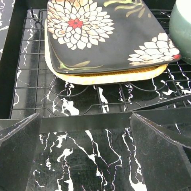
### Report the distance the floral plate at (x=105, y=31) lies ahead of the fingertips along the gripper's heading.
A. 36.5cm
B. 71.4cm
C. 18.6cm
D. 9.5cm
C. 18.6cm

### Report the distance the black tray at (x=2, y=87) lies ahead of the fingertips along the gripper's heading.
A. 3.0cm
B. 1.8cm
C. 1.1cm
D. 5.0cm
D. 5.0cm

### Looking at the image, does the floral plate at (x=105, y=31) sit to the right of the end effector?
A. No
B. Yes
B. Yes

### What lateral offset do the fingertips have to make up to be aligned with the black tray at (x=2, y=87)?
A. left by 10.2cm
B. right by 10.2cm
A. left by 10.2cm

